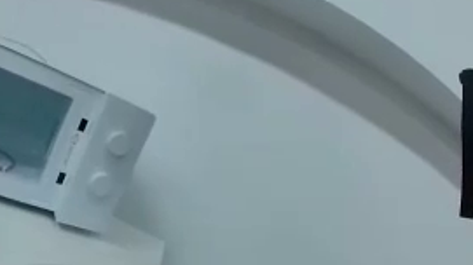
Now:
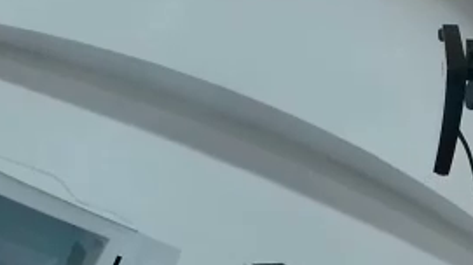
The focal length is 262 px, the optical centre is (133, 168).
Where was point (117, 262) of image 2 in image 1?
[83, 126]
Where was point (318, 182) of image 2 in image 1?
[340, 76]
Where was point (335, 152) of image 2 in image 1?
[362, 42]
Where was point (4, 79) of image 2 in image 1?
out of view
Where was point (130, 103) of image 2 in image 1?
out of view
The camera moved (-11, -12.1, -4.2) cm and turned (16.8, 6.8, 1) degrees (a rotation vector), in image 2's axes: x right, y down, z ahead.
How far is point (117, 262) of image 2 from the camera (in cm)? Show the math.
Same point in image 1: (83, 126)
Lens distortion: small
Without the rotation = (83, 126) rotated by (-16.8, -6.8, -1) degrees = (50, 205)
Disparity in x = 50 − 117 = -67 px
Pixels from centre = 50 − 133 = -83 px
Depth = (focal length × move right − pixels from centre × move ahead) / disparity = (262 × (-11) − (-83) × (-4.2)) / (-67) = (-2882 − 348.6) / (-67) = -3230.6 / (-67) = 48.2 cm
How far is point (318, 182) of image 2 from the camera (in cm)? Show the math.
Same point in image 1: (340, 76)
Lens distortion: too large to triangulate
Estimated depth ≈ 79.2 cm
